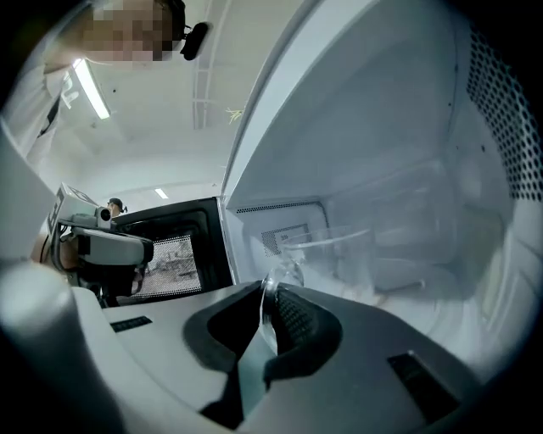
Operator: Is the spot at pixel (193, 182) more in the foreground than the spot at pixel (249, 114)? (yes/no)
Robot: No.
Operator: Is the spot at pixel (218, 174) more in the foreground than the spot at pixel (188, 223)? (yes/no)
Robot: No.
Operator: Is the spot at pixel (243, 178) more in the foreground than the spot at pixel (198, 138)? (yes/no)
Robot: Yes.
